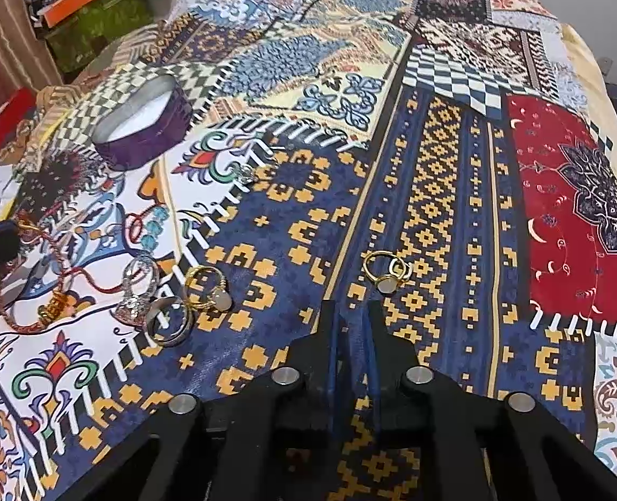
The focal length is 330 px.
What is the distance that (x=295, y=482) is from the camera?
0.081m

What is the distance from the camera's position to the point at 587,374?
9.4 cm

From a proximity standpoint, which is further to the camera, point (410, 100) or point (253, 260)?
point (410, 100)

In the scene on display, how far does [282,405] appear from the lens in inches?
2.85

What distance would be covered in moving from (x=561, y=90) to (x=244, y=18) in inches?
19.29

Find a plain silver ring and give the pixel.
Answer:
[168, 318]

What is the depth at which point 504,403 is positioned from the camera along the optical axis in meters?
0.063

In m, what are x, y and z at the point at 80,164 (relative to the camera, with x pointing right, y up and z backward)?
(-0.247, 0.086, -0.282)

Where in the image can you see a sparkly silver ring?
(137,289)

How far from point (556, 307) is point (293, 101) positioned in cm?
19.8

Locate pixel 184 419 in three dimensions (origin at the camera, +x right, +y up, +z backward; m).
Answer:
(-0.029, -0.039, -0.065)

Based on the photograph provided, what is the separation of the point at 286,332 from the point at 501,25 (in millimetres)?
570

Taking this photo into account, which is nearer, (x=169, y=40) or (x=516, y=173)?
(x=516, y=173)

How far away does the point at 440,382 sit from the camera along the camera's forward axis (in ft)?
0.237

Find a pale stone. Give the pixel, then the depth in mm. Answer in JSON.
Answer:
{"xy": [208, 286], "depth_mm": 135}

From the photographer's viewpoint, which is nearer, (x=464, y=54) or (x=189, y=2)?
(x=464, y=54)

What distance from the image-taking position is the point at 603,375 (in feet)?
0.299

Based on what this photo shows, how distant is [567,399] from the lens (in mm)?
90

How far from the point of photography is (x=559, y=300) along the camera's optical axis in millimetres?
119

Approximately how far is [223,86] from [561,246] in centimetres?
30.3
